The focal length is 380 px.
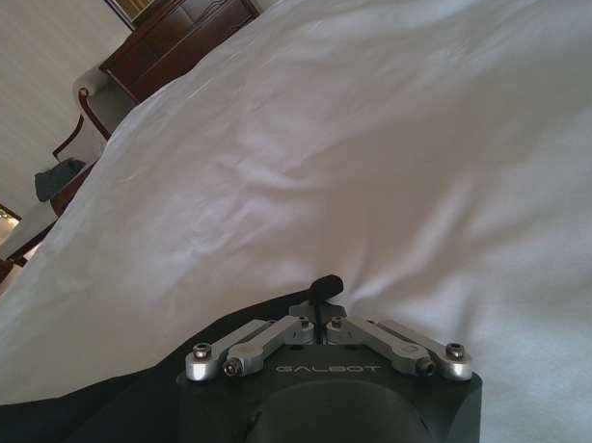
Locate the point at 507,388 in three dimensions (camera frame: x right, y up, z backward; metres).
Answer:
(0.080, -0.063, -0.141)

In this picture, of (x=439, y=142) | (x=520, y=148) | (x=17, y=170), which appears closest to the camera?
(x=520, y=148)

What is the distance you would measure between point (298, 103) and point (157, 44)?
2.654m

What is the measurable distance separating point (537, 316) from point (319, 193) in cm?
20.2

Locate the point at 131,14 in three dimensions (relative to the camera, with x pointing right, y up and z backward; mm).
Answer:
(-1271, 1602, -2919)

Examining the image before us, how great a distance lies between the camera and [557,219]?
0.533 feet

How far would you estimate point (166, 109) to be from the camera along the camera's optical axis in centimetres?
102.1

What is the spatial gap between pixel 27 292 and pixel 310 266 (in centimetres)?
56.9

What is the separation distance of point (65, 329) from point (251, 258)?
28.6 centimetres

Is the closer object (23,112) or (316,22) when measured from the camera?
(316,22)

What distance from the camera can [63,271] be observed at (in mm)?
575

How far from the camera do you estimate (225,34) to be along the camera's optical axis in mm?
2650

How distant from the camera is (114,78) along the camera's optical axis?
278.3cm

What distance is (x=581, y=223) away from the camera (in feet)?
0.509

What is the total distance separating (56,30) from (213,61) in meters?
2.725

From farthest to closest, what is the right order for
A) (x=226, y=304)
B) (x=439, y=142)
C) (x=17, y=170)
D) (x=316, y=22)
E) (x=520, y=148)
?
(x=17, y=170) > (x=316, y=22) > (x=226, y=304) > (x=439, y=142) > (x=520, y=148)

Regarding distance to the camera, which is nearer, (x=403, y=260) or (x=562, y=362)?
(x=562, y=362)

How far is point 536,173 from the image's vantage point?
18.3 cm

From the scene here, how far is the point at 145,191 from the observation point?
61.4 centimetres

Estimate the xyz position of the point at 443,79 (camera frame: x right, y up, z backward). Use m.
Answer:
(0.124, 0.120, -0.317)

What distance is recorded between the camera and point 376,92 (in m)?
0.373

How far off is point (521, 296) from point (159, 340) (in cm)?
28.6
